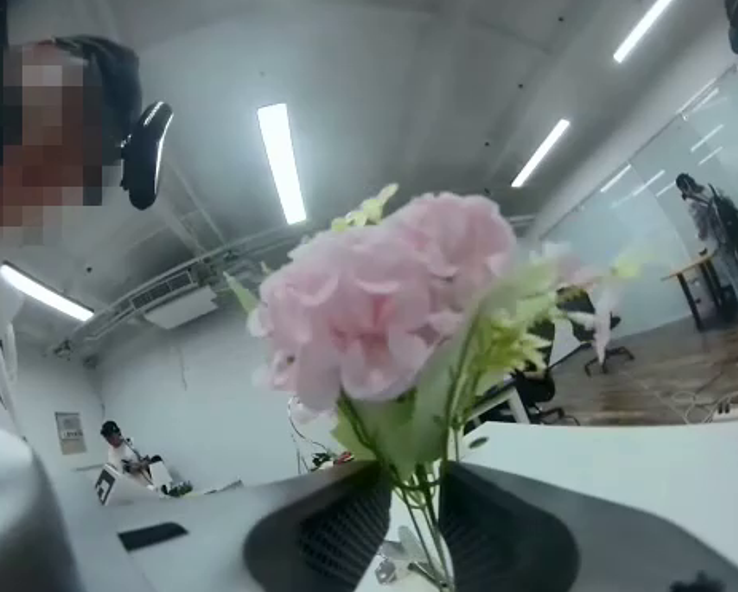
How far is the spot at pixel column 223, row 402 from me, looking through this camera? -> 2.76 meters
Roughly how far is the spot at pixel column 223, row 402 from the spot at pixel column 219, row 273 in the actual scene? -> 1.59 meters
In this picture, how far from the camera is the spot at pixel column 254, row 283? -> 2.95 meters
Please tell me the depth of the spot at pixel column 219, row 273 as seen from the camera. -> 2.84 meters
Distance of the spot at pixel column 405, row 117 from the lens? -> 2.68 meters
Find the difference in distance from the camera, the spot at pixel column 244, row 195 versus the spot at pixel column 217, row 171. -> 0.41 meters
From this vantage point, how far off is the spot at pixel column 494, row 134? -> 3.16 meters
